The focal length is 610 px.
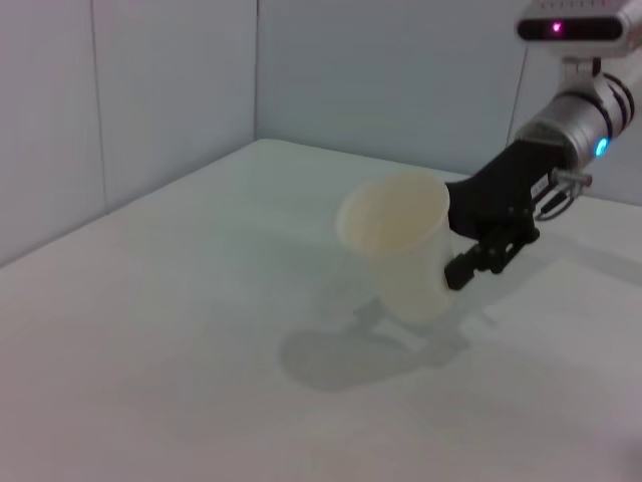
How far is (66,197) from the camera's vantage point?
0.595 m

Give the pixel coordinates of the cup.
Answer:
(396, 242)

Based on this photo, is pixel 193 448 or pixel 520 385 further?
pixel 520 385

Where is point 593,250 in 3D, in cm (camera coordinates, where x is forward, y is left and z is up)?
(68.8, -31.1, -0.8)

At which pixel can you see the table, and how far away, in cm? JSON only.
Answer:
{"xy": [351, 351], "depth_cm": 46.4}

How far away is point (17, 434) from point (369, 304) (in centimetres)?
28.6

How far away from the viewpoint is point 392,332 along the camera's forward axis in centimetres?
49.2

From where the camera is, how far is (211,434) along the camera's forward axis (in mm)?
371

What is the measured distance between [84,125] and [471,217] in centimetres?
38.9

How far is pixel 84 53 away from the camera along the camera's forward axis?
57.8 cm

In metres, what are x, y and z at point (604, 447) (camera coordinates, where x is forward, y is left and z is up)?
(0.394, -0.185, -0.130)

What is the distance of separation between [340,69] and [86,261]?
0.484m

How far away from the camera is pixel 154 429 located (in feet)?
1.217

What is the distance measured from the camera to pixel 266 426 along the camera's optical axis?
0.382m

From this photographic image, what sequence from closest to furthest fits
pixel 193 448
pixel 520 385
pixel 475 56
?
pixel 193 448, pixel 520 385, pixel 475 56

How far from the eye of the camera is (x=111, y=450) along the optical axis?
0.353 metres

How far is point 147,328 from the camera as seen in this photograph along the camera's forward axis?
46.6 cm

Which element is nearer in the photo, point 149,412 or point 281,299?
point 149,412

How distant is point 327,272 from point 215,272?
10.5cm
